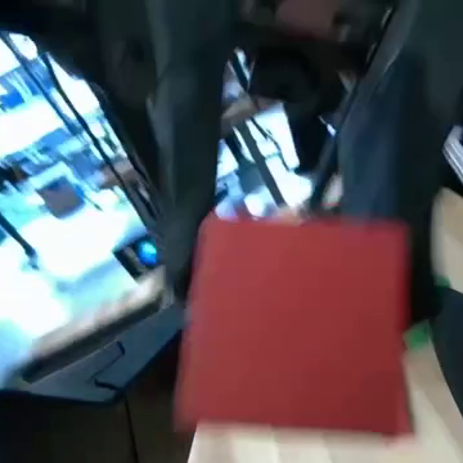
How far away is the red block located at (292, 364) from the hand's fingertips? (in inches) Just the number.
Answer: 2.0
